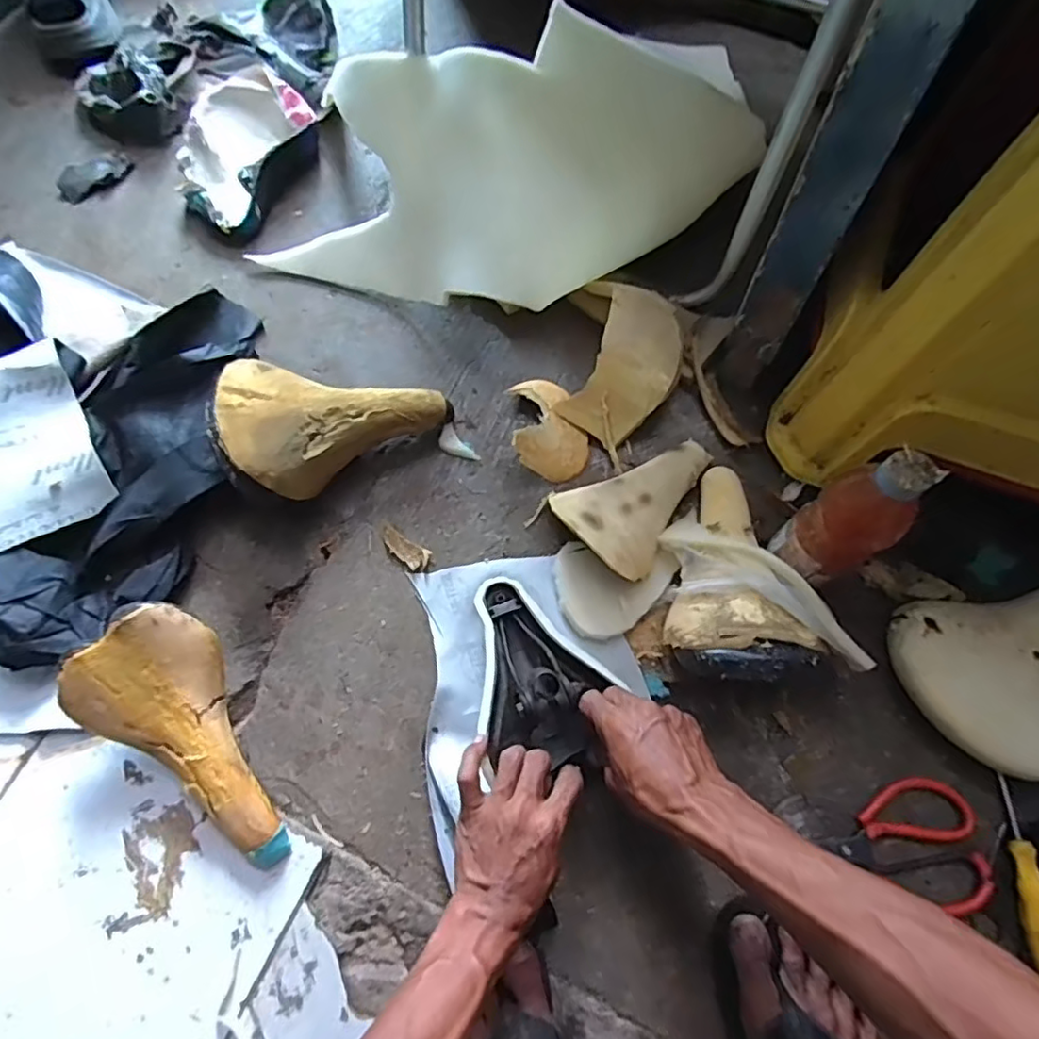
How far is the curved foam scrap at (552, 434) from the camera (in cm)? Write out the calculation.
Endpoints: (525, 381), (568, 481)
Real size ≈ 12.1 cm
Size in the image = √((568 - 525)² + (481 - 381)²) = 109 px
Focal length ≈ 620 px
Distance from the camera = focal length × real size / size in the image = 620 × 12.1 / 109 = 68.8 cm
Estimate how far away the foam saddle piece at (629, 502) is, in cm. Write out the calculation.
Endpoints: (556, 516), (711, 456)
Real size ≈ 17.0 cm
Size in the image = √((711 - 556)² + (516 - 456)²) = 166 px
Distance from the camera = focal length × real size / size in the image = 620 × 17.0 / 166 = 63.5 cm
